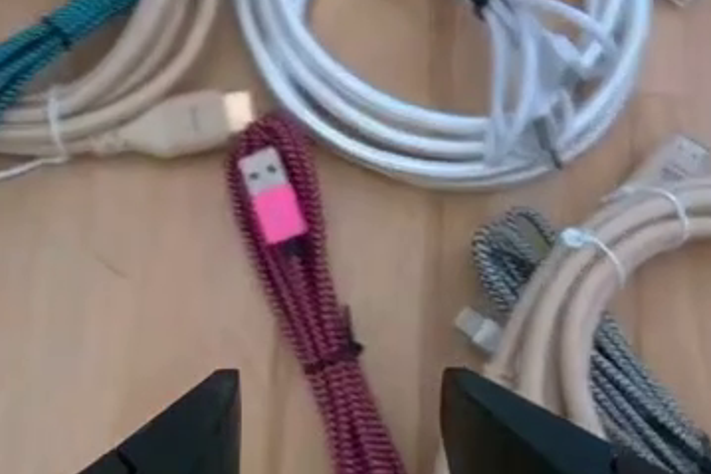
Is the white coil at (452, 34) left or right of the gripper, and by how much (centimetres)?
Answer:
5.3 centimetres to the right
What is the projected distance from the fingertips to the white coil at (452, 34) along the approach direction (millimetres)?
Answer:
155 millimetres
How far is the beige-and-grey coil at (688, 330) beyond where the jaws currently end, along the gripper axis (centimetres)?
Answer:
9.7 centimetres
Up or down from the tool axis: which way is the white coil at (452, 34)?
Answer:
up
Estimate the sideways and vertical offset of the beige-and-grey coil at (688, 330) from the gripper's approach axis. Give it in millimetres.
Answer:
126 millimetres to the right, 33 millimetres down
